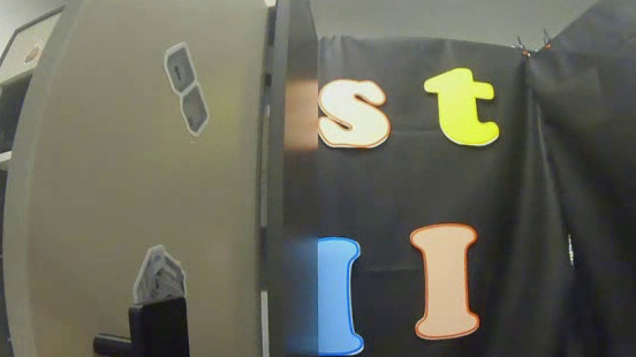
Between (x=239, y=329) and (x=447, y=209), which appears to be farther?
(x=447, y=209)

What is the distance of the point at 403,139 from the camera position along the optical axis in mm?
893

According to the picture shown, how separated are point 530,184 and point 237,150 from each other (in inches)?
32.07

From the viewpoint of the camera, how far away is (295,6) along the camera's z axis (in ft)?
1.375

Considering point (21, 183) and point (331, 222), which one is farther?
point (331, 222)

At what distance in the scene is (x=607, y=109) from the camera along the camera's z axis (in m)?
0.595

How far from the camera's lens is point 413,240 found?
0.800 m

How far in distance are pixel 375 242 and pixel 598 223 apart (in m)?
0.516

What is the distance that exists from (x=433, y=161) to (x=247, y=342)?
0.724m

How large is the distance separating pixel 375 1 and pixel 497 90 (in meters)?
0.519

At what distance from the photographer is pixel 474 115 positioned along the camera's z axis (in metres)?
0.919

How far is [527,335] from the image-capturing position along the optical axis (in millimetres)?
689

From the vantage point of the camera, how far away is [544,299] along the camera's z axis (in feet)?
2.320

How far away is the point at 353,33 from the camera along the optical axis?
1.032 metres

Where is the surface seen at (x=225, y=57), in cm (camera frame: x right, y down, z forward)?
(-7.1, -11.3, 27.2)

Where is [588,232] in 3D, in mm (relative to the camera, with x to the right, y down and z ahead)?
(606, 95, 659)

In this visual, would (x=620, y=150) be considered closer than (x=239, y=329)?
No

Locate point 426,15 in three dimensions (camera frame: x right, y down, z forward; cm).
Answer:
(34.4, -63.5, 107.4)

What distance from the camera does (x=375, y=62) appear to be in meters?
0.987

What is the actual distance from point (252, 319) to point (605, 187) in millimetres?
749

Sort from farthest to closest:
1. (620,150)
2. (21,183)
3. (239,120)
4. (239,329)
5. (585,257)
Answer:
1. (585,257)
2. (620,150)
3. (239,120)
4. (239,329)
5. (21,183)

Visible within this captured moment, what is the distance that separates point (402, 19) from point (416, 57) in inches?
7.85

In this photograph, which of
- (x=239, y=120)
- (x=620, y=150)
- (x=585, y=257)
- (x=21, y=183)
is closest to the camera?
(x=21, y=183)
